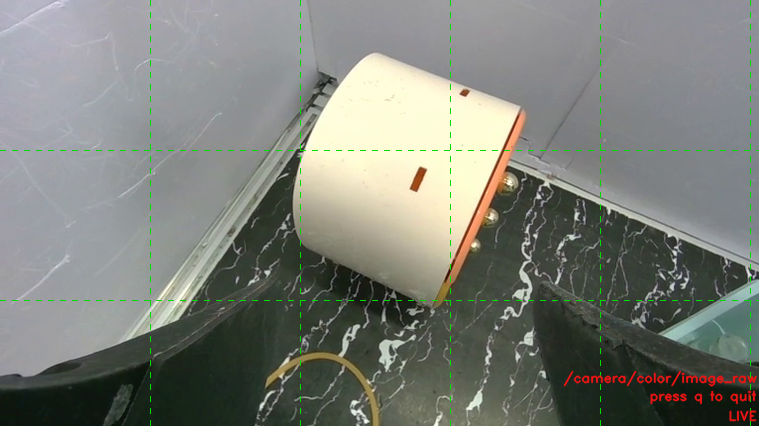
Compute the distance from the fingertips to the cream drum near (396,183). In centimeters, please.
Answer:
23.9
